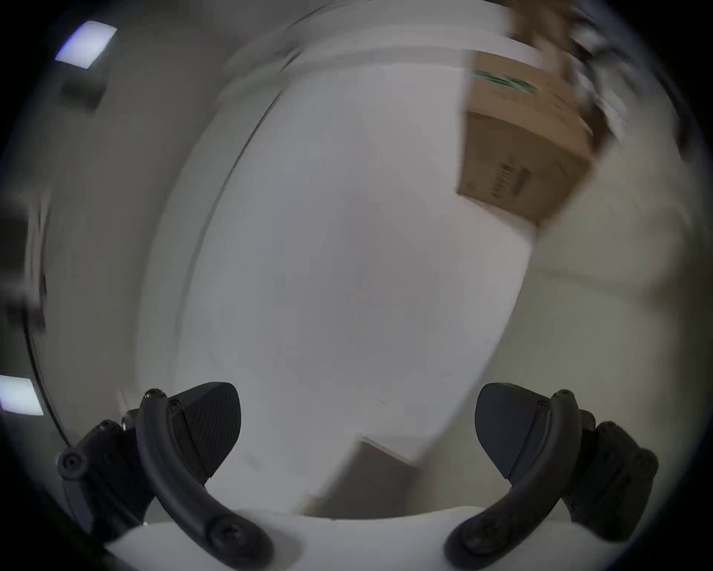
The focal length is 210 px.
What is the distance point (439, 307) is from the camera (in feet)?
3.407

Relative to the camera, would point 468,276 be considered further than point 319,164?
No

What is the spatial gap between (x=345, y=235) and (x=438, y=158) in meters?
0.763

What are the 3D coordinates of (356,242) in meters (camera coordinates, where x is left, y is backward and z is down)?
(0.001, -1.232, -0.258)

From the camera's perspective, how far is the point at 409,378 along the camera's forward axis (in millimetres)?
1049

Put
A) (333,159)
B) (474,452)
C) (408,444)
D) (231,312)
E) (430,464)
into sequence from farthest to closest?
(231,312) → (333,159) → (408,444) → (430,464) → (474,452)

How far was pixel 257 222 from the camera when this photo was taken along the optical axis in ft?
5.084

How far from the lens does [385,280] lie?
3.780 ft

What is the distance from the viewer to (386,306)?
113.6cm

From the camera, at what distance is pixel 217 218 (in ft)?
5.928

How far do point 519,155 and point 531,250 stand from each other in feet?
1.784

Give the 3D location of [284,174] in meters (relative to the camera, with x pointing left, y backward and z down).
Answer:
(0.583, -1.491, -0.900)

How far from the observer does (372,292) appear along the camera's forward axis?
1170mm

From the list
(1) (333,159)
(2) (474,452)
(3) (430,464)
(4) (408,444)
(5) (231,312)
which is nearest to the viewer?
(2) (474,452)

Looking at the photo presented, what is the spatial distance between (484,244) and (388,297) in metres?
0.602

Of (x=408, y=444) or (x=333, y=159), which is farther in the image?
(x=333, y=159)

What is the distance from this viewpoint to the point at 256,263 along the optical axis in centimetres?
150.3

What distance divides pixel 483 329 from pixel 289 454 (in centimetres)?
160.6

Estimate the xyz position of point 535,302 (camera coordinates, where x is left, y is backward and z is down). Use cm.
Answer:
(-71.6, -65.0, 6.5)

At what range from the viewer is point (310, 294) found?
4.273 feet

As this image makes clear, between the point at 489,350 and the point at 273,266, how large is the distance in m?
1.459

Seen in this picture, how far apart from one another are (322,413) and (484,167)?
1.583m

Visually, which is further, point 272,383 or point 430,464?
point 272,383
